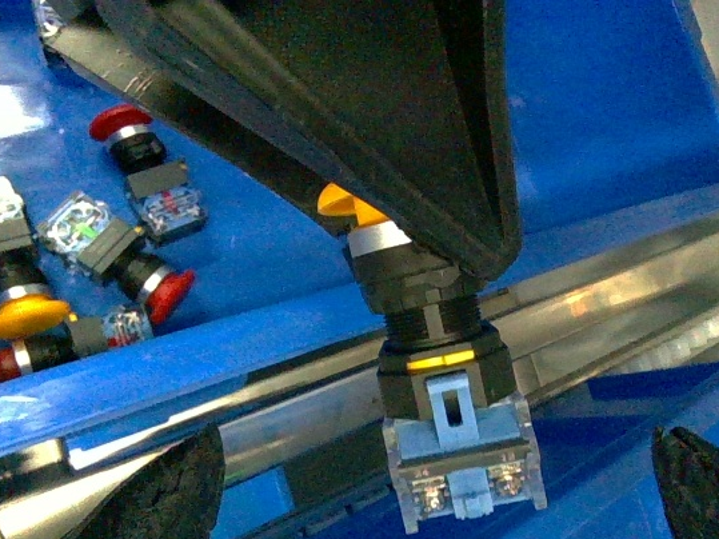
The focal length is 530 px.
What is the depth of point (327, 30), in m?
0.071
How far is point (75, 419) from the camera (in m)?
0.150
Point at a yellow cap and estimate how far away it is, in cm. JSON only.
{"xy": [24, 316], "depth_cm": 24.9}
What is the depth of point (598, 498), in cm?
23.6
